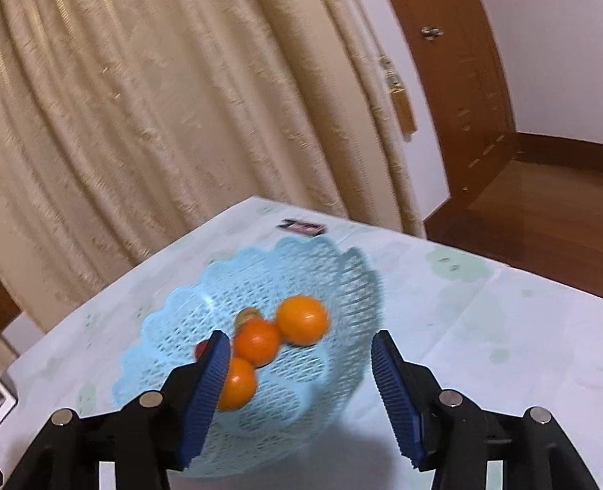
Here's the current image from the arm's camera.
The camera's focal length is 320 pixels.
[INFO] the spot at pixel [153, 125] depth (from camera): 0.613 metres
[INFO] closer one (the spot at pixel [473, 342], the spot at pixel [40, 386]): the spot at pixel [473, 342]
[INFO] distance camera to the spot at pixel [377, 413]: 0.169 metres
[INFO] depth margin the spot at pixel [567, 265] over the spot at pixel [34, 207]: 0.497 metres
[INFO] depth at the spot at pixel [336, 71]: 0.803 metres
